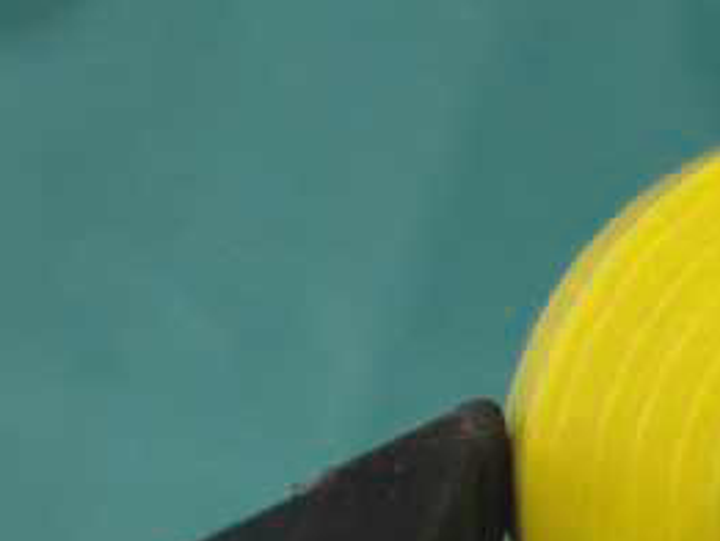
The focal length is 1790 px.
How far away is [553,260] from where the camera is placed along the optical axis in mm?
246

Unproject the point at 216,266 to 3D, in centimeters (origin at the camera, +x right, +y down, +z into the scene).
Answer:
(-1.9, 0.0, 24.3)

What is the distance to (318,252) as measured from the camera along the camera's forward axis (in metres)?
0.244

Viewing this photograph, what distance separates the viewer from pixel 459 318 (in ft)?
0.802

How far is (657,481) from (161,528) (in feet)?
0.377

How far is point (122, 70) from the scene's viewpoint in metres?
0.245

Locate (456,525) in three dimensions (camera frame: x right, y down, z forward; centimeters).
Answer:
(0.6, 1.6, 11.2)

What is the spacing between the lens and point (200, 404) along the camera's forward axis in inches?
9.49

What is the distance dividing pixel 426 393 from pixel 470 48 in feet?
0.157

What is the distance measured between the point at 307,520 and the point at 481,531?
1.5 centimetres

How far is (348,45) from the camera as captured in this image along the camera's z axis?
0.247 meters

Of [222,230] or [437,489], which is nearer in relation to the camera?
[437,489]

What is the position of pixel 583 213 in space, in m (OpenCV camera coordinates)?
(0.031, -0.008, 0.247)

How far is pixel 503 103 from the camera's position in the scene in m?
0.248

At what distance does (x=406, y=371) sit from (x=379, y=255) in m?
0.016

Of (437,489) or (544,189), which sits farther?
(544,189)

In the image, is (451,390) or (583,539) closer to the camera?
(583,539)

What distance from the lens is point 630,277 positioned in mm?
138

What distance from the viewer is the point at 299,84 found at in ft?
0.807

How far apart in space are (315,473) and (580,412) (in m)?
0.107

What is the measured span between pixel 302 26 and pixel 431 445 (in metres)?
0.125
